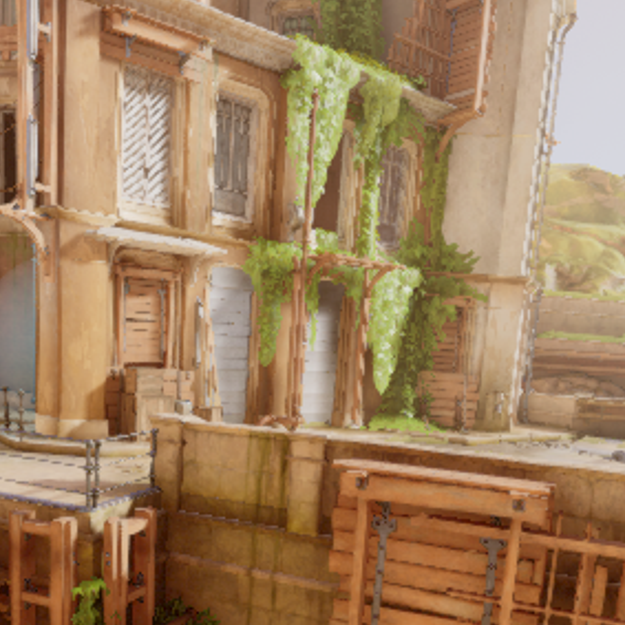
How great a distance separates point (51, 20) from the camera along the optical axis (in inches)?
574

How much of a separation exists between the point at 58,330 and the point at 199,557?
606cm

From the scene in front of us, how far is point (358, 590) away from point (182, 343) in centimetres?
863

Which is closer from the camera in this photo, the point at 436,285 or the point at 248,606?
the point at 248,606

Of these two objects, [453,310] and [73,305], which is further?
[453,310]

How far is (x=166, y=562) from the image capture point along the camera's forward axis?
10783 millimetres

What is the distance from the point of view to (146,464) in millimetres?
12724

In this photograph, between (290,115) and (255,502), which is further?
(290,115)

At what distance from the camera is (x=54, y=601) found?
886cm

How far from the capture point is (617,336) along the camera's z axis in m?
27.3

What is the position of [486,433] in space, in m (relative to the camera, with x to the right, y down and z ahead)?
(5.06, 3.59, 20.26)

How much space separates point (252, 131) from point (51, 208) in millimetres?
5716

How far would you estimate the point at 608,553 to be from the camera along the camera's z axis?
8233 mm

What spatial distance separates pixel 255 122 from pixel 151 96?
269 cm

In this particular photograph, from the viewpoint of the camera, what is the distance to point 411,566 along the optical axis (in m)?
9.27

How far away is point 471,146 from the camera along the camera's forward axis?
21718 millimetres

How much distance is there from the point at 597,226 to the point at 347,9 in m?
21.3

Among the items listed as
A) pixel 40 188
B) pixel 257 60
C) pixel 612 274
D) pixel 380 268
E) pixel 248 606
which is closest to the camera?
pixel 248 606

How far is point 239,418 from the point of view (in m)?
17.7

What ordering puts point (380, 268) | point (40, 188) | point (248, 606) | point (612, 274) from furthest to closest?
point (612, 274)
point (380, 268)
point (40, 188)
point (248, 606)

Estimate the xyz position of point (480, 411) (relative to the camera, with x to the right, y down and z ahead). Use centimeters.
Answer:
(503, 307, 2109)

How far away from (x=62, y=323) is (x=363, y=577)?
8.33m

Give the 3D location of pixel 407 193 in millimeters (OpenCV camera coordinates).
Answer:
(2703, -3179, 21412)
